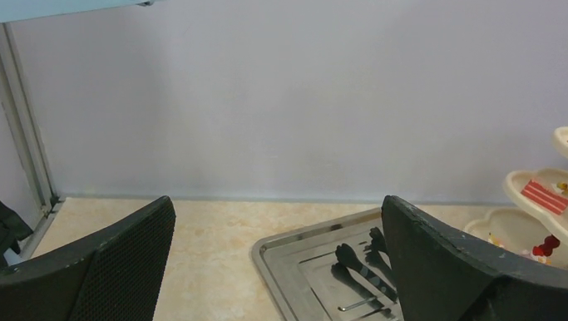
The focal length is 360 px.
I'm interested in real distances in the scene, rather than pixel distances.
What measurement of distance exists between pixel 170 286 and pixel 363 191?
453 millimetres

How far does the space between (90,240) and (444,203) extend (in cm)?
86.7

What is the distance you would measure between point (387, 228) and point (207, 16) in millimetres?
534

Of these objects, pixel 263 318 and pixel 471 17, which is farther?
pixel 471 17

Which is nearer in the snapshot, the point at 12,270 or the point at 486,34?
the point at 12,270

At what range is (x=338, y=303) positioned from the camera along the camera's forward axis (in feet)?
1.842

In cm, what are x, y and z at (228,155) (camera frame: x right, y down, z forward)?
(-11.1, -1.1, 71.8)

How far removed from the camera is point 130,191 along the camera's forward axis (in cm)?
73.3

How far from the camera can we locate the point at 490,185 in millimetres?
844

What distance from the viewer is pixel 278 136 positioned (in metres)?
0.710

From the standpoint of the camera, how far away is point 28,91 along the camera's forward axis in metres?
0.605

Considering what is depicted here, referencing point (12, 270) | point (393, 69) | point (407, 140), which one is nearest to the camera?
point (12, 270)

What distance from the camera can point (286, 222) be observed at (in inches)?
27.72

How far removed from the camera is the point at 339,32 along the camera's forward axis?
61.8 cm

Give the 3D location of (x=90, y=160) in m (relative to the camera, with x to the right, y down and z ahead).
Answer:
(-0.377, 0.001, 0.688)

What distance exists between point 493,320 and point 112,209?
27.94 inches

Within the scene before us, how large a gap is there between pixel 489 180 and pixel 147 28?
789 mm

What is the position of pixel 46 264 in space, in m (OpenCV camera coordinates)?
(-0.053, 0.023, 0.078)

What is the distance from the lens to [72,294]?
2.94 inches

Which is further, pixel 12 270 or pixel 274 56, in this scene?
pixel 274 56

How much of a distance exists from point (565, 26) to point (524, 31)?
7.8 cm

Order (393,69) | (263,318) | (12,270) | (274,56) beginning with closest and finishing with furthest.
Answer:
(12,270)
(263,318)
(274,56)
(393,69)

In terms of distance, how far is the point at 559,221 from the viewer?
578mm
